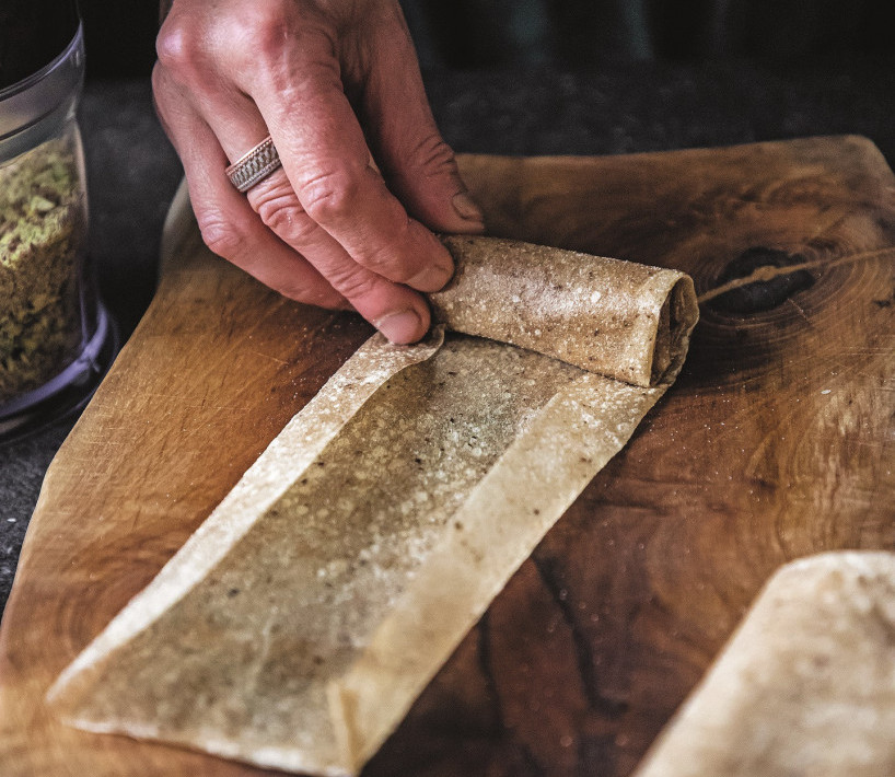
- distance from camera to the silver ring (inches): 19
